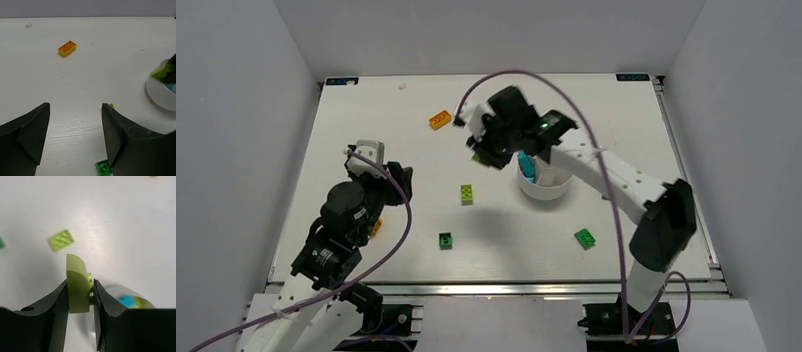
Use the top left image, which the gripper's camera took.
(1) How much left-right adjustment before the fingers are lined up with the dark green lego at pixel (103, 168), in millimetres? Tell me briefly.
Solution: Approximately 60mm to the right.
